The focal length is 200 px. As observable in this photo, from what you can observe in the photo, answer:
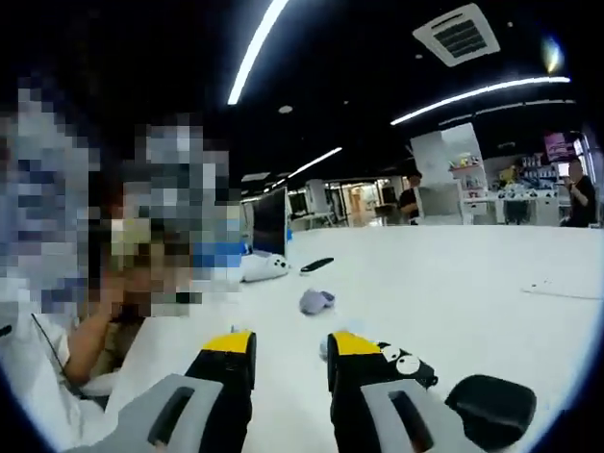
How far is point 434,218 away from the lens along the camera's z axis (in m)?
1.254

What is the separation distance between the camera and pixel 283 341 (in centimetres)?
24.7

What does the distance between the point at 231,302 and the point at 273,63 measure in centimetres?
254.1

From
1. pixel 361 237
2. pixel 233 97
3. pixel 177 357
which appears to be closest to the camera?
pixel 177 357

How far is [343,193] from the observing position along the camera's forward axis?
17.352 feet

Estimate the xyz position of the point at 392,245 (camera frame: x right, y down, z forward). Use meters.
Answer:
(0.323, 0.065, 0.669)

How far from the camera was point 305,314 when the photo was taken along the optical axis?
31.6cm

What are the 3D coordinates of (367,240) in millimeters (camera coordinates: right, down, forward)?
(283, 60, 841)

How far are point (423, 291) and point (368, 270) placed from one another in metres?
0.181

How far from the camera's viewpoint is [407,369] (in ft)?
0.389

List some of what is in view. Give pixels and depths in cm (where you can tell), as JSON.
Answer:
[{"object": "white table", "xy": [457, 273], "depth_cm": 31.9}, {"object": "monitor", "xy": [272, 220], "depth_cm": 72.0}, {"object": "white controller", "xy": [264, 268], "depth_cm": 55.9}, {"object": "black remote", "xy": [316, 265], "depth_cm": 56.2}, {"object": "earbud case", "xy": [323, 350]}]

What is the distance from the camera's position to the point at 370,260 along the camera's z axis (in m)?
0.553

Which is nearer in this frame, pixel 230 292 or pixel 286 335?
pixel 286 335

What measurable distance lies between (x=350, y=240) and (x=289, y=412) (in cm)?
83.6

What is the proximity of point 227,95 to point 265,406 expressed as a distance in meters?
3.026

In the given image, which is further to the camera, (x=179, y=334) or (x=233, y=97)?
(x=233, y=97)

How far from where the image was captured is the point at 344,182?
5.279 m

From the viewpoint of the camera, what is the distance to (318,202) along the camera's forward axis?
17.637ft
